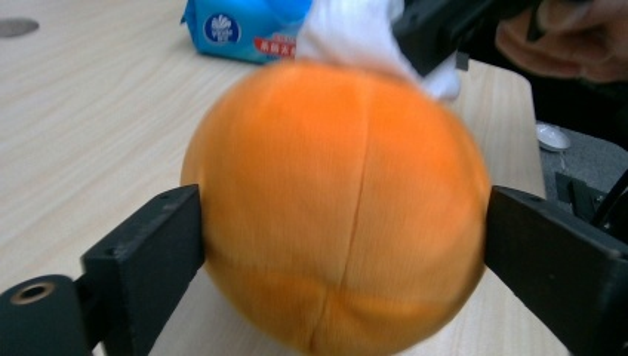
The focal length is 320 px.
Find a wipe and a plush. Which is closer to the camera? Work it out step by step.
Wipe: at (345, 37), depth ≈ 10.1 cm
Plush: at (333, 165), depth ≈ 7.4 cm
Comparison: 7.4 < 10.1
Closer to the camera: plush
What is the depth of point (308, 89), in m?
0.090
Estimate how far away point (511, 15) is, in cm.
11.7
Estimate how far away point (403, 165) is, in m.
0.075
